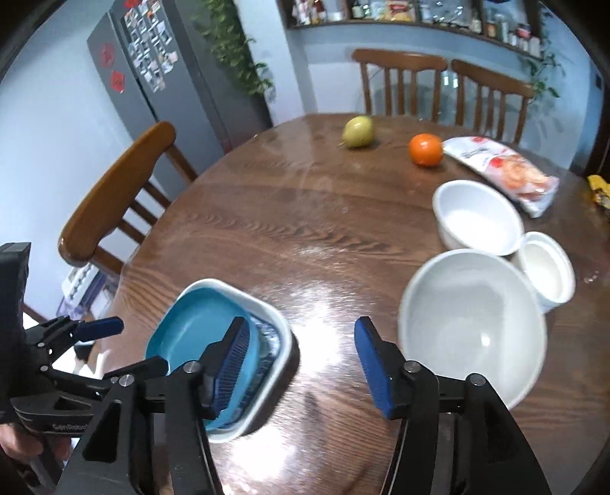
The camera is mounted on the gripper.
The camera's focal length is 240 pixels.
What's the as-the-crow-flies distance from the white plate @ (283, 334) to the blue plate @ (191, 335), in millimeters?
109
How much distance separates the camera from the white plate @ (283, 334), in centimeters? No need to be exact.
20
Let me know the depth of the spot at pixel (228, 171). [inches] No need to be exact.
17
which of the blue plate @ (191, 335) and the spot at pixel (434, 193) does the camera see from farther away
spot at pixel (434, 193)
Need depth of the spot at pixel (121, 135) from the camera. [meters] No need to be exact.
1.10
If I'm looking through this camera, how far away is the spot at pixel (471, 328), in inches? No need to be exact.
7
